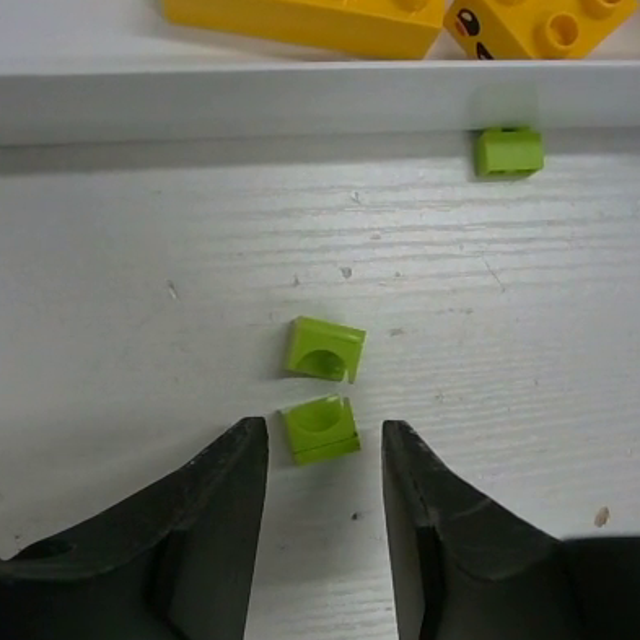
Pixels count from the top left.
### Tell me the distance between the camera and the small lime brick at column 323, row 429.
14.8 centimetres

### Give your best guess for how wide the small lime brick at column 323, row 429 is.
1.5 centimetres

